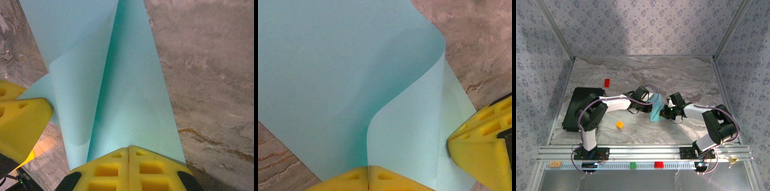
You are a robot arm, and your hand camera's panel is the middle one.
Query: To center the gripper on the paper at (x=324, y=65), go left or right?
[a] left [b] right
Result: [a]
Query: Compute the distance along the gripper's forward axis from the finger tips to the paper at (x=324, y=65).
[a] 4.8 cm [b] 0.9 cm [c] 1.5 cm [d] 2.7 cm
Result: [d]
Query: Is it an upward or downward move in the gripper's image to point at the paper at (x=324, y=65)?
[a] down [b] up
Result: [b]
